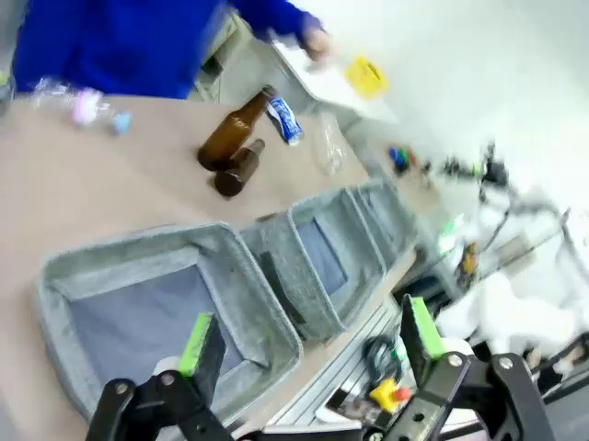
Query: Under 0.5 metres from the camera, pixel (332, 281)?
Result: No
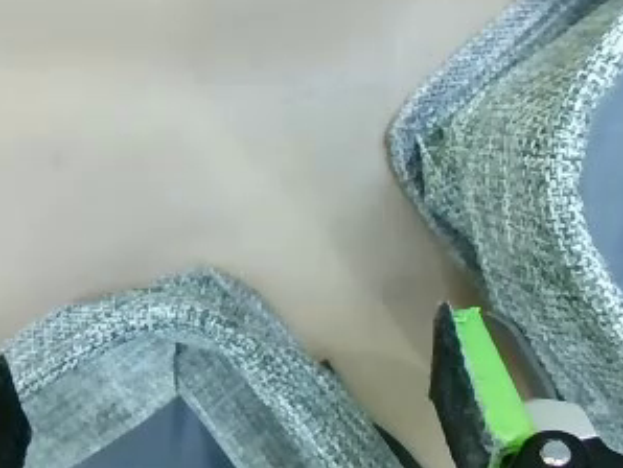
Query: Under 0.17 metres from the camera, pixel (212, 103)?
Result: No
